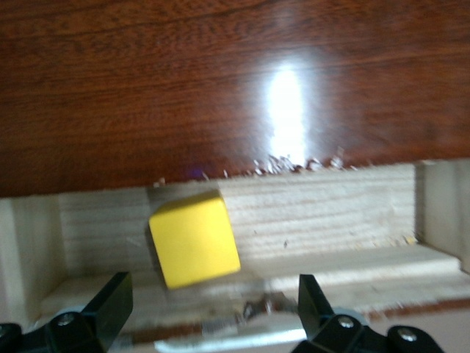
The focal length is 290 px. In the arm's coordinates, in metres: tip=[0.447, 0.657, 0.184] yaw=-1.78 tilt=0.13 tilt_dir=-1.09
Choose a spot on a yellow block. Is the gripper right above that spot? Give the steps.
Yellow block: at (189, 228)
Going straight down, the gripper lands at: (216, 268)
Offset right in the picture ≈ -0.016 m
Offset up in the picture ≈ 0.027 m
Picture right, in the arm's axes = (cos(yaw), sin(yaw)) = (cos(-1.78), sin(-1.78)) = (-0.208, -0.978)
Picture up, in the arm's axes = (-sin(yaw), cos(yaw)) = (0.978, -0.208)
Move = offset right * picture right + offset up * picture up = -0.016 * (-0.208, -0.978) + 0.027 * (0.978, -0.208) = (0.030, 0.010) m
Goal = tip + move = (0.447, 0.657) + (0.030, 0.010) = (0.477, 0.667) m
Length of the move = sqrt(0.030^2 + 0.010^2) = 0.032 m
Lined up (within 0.02 m)? 0.032 >= 0.02, so no
